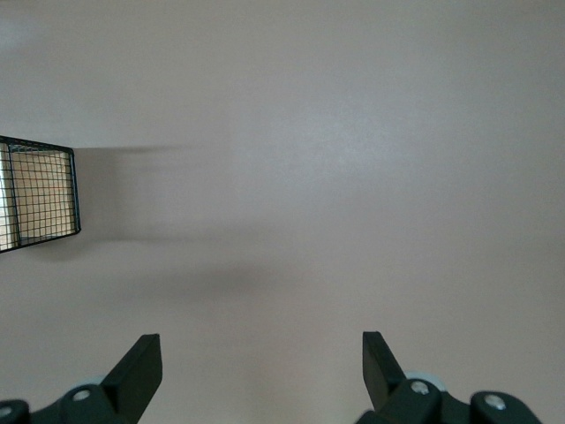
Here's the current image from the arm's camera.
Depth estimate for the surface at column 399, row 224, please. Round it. 63 centimeters
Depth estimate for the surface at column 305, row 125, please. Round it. 61 centimeters
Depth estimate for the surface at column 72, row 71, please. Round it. 61 centimeters
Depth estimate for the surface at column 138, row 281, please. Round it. 65 centimeters
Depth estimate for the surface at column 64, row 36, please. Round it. 61 centimeters
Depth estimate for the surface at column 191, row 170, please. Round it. 63 centimeters
